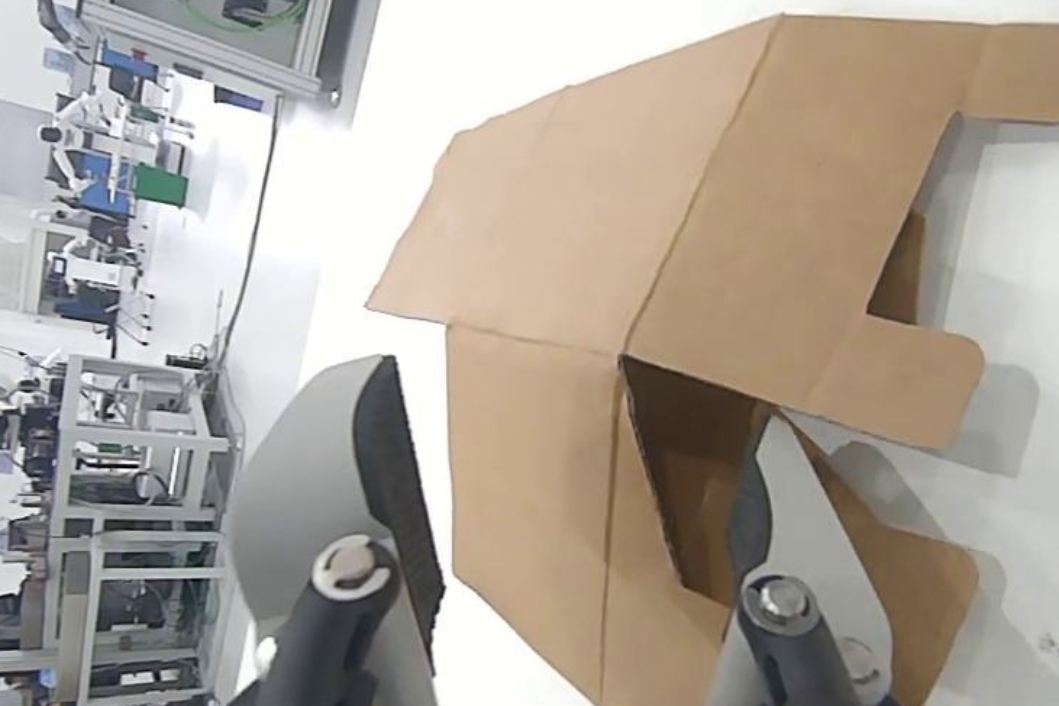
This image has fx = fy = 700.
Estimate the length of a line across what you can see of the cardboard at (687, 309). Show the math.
True span ≈ 16.3 cm
Endpoints: (485, 597), (891, 20)
Apparent span = √((891 - 485)² + (597 - 20)²) = 706 px
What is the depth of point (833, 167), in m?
0.128
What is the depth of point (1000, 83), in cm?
11.9
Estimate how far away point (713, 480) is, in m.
0.148
